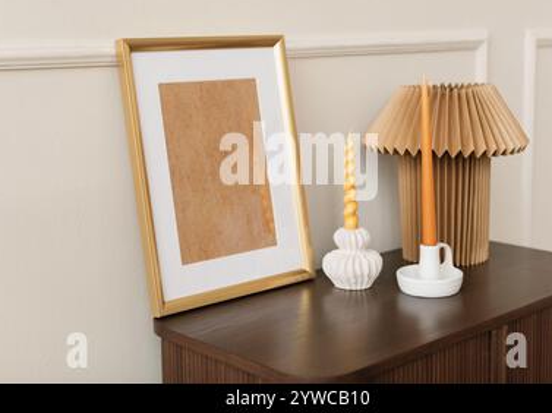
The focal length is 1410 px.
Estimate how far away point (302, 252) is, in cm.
230.0
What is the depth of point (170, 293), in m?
2.131
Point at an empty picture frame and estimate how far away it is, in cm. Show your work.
Position in the image: (196, 158)
Edge pixels: (196, 38), (232, 296)
Size in pixels = sqrt((232 - 196)^2 + (296 - 38)^2) = 260 px
Actual size: about 40.3 cm
Distance = focal length * actual size / size in pixels = 1410 * 40.3 / 260 = 218.5 cm
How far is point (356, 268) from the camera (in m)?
2.225
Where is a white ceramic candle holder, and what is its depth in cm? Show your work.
Position in the image: (431, 274)
Edge pixels: (397, 283), (456, 267)
Size in pixels = sqrt((456 - 397)^2 + (283 - 267)^2) = 61 px
Actual size: about 9.5 cm
Distance = focal length * actual size / size in pixels = 1410 * 9.5 / 61 = 219.6 cm
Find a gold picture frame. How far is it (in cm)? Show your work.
Position in the image: (145, 188)
Edge pixels: (189, 38), (224, 299)
Size in pixels = sqrt((224 - 189)^2 + (299 - 38)^2) = 263 px
Actual size: about 39.3 cm
Distance = focal length * actual size / size in pixels = 1410 * 39.3 / 263 = 210.7 cm
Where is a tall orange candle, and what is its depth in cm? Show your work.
Position in the image: (426, 170)
Edge pixels: (423, 76), (429, 245)
Size in pixels = sqrt((429 - 423)^2 + (245 - 76)^2) = 169 px
Actual size: about 26.5 cm
Distance = focal length * actual size / size in pixels = 1410 * 26.5 / 169 = 221.1 cm
